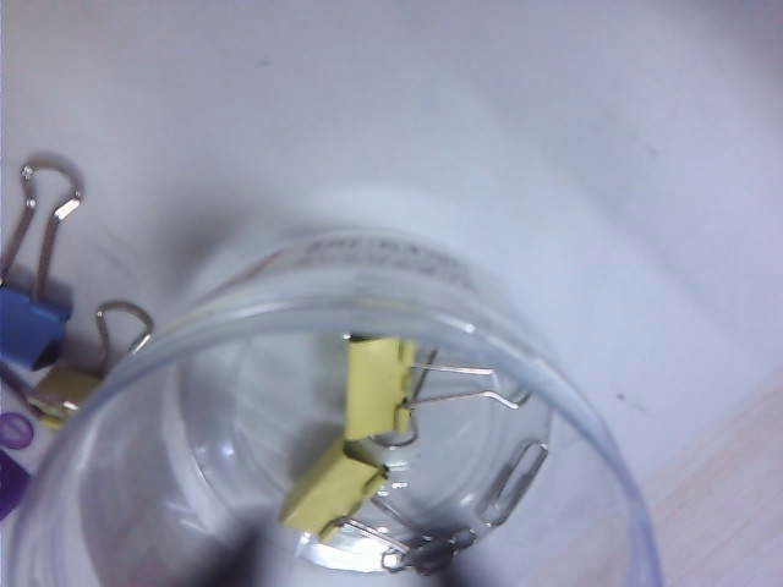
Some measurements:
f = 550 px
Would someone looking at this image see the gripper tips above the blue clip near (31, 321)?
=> no
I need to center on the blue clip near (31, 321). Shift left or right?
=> left
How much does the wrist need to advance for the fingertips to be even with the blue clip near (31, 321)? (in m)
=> ~0.048 m
